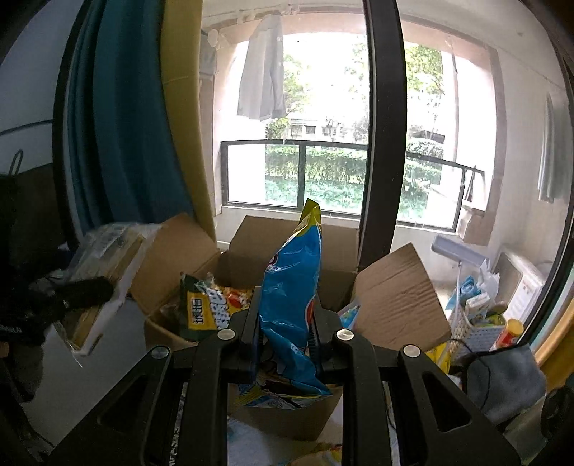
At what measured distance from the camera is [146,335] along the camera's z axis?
0.243 meters

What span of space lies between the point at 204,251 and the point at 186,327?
6.52 inches

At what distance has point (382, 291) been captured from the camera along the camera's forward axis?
27.5 centimetres

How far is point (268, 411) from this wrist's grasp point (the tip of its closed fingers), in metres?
0.181

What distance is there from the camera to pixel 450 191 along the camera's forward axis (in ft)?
5.170

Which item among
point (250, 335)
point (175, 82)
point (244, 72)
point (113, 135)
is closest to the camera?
point (250, 335)

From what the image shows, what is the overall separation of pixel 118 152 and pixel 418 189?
2.051m

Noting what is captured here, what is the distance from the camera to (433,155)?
5.082 ft

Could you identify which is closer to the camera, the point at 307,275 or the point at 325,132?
the point at 307,275

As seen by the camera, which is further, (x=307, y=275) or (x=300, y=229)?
(x=300, y=229)

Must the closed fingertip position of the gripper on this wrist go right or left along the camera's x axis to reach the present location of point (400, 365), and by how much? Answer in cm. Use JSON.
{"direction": "right", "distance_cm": 4.0}

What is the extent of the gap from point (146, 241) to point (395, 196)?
421 millimetres

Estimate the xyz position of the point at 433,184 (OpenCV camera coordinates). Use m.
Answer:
(1.345, -0.449, 1.616)

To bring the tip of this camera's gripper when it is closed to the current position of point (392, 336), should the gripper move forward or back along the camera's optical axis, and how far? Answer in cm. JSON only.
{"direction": "forward", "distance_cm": 6.8}

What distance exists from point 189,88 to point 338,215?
171.3 cm

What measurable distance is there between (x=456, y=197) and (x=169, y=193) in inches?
85.94

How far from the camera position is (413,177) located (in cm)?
165.2

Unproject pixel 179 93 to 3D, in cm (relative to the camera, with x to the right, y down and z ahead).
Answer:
(-18.7, -25.4, 30.5)

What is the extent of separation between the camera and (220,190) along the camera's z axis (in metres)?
2.075

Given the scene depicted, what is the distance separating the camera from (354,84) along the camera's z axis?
4.699ft

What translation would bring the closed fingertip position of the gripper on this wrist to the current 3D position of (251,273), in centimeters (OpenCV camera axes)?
(-6.8, 4.3, 31.5)

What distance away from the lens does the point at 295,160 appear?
1.839 metres

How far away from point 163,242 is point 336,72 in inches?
72.15

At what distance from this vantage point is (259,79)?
1013 millimetres

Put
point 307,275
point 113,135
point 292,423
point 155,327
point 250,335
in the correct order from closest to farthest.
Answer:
point 250,335 < point 307,275 < point 292,423 < point 155,327 < point 113,135

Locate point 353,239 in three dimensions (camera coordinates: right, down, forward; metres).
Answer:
(0.142, 0.010, 0.436)
